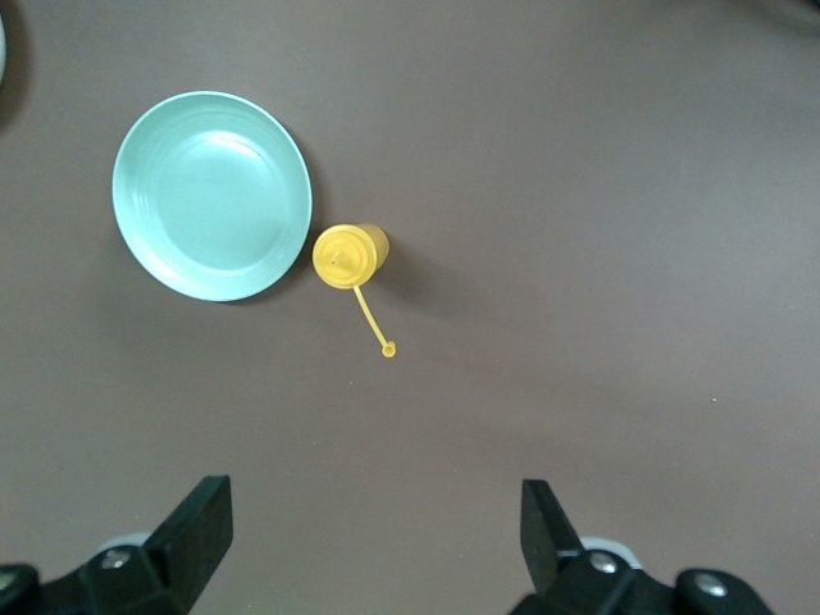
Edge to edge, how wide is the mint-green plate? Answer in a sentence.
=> The mint-green plate measures 19.6 centimetres across.
